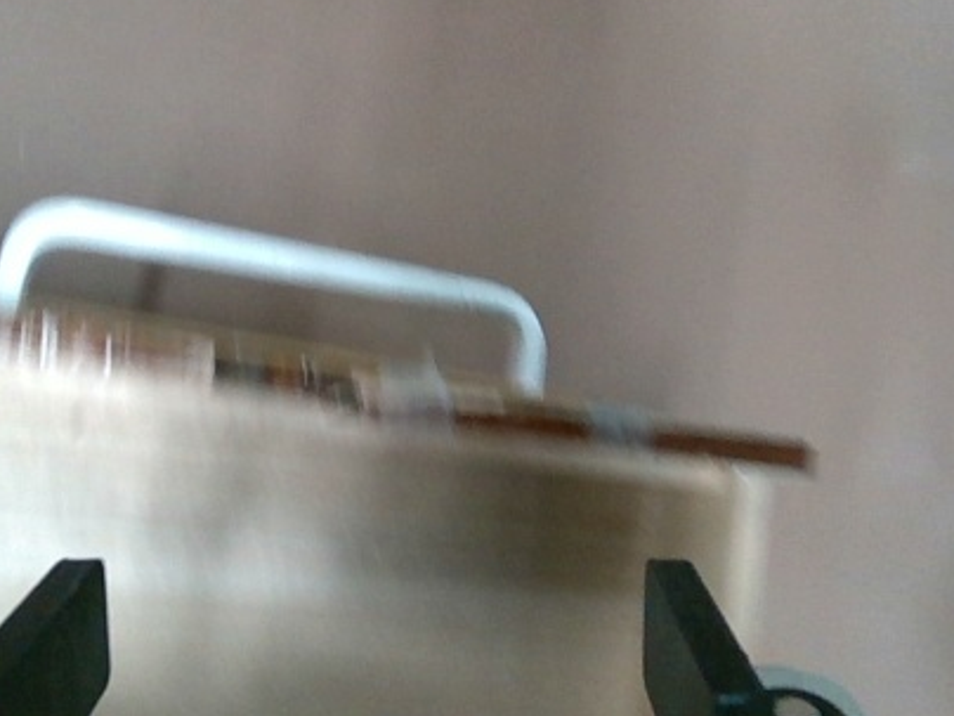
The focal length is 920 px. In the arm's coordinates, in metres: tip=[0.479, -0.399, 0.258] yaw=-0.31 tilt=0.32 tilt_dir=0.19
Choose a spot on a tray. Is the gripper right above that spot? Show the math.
Tray: at (265, 511)
Going straight down, the gripper lands at: (268, 435)
Error right in the picture ≈ -0.002 m
Error up in the picture ≈ -0.028 m
Picture right, in the arm's axes = (cos(yaw), sin(yaw)) = (cos(-0.31), sin(-0.31)) = (0.952, -0.305)
Picture up, in the arm's axes = (-sin(yaw), cos(yaw)) = (0.305, 0.952)
Move = error right × picture right + error up × picture up = -0.002 × (0.952, -0.305) + (-0.028) × (0.305, 0.952) = (-0.010, -0.026) m
New position = tip + move = (0.479, -0.399) + (-0.010, -0.026) = (0.469, -0.425) m
Distance to move = √((-0.010)² + (-0.026)²) = 0.028 m
Lined up (within 0.02 m)? 0.028 ≥ 0.02, so no
